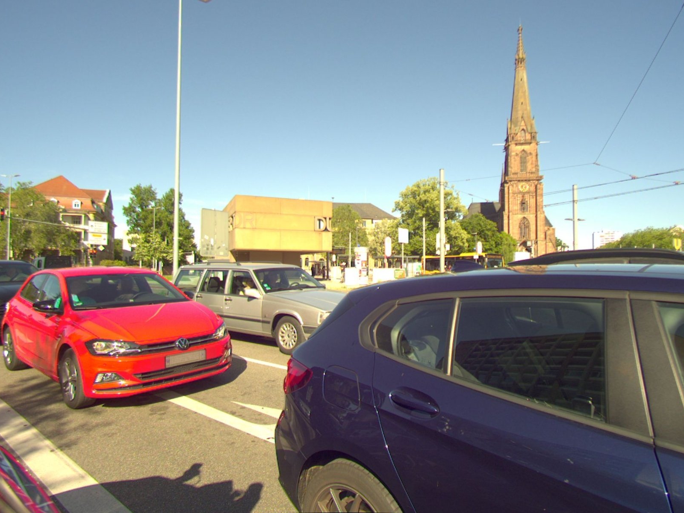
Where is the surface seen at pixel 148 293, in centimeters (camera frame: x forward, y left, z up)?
(655, 295, -54)

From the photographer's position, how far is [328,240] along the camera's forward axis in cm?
4074

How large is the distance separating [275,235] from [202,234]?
2433cm

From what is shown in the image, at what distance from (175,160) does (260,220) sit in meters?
22.1

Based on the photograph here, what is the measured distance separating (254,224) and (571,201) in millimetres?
25477

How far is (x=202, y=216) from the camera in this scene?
48.1 feet

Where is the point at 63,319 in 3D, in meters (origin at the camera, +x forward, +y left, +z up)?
(4.67, 3.02, -0.66)

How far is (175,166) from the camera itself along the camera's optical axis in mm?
16360

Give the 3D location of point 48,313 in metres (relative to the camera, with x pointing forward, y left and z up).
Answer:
(4.96, 3.37, -0.63)

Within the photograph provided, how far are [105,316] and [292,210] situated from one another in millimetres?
35354

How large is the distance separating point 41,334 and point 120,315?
111 centimetres

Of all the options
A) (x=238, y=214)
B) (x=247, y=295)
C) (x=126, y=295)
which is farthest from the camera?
(x=238, y=214)

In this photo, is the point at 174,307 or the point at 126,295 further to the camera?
the point at 126,295

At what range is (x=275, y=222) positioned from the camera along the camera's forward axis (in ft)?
128

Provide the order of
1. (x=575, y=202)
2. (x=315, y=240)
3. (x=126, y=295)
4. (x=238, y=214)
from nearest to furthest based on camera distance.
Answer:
(x=126, y=295) < (x=575, y=202) < (x=238, y=214) < (x=315, y=240)

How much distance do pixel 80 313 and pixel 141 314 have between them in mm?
585

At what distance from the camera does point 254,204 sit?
38.3 m

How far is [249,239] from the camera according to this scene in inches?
1496

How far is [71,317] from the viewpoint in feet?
15.0

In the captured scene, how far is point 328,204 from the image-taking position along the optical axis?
40.9 m

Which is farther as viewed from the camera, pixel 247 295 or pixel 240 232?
pixel 240 232

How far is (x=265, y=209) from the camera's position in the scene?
38610 millimetres
